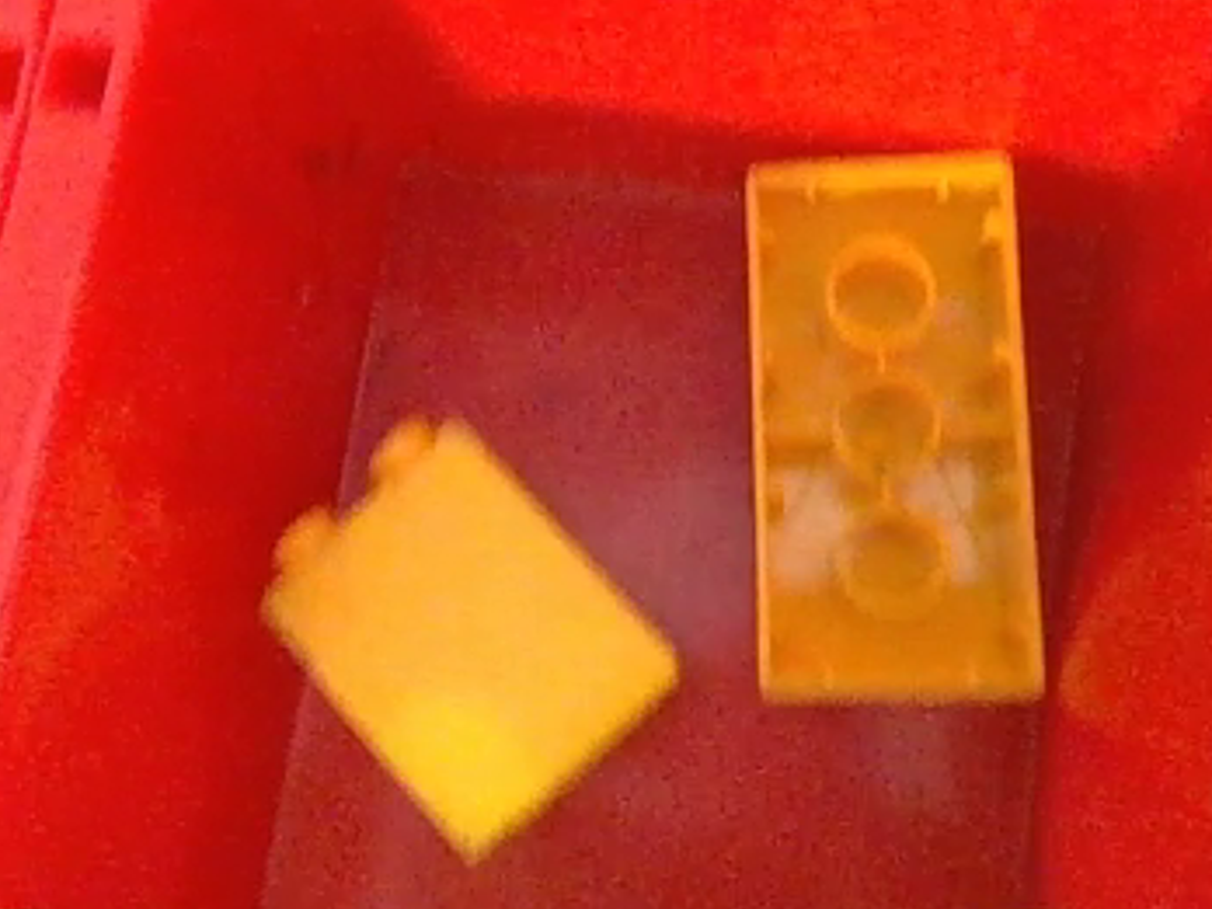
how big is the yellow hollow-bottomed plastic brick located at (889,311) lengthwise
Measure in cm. 6.4 centimeters
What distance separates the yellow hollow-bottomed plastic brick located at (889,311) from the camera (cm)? 16.3 centimeters
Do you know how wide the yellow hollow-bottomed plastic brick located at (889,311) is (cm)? 3.1 centimeters
